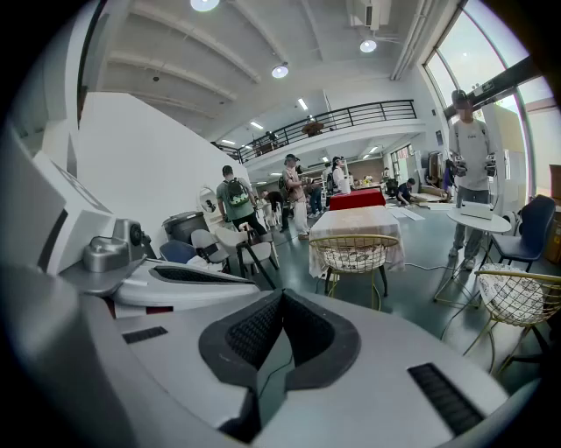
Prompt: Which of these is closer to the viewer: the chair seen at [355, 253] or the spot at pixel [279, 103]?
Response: The chair seen at [355, 253] is closer.

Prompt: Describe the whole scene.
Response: Several people are standing around a large room with white walls, tall windows and an upper level with a dark railing. In the middle is a table covered with a cloth, with wire-backed chairs nearby and a small round table on the right. Grey and black gripper parts fill the foreground.

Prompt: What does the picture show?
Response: It shows a wide fisheye view of a bright, high-ceilinged indoor space with people, tables and chairs, seen past the grey and black parts of a gripper.

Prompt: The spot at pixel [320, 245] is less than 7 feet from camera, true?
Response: yes

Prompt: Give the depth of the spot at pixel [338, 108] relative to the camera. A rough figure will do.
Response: Estimated at 12 feet.

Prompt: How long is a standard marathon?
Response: About 42.2 kilometres.

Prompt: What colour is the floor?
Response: The floor is a grey-green colour.

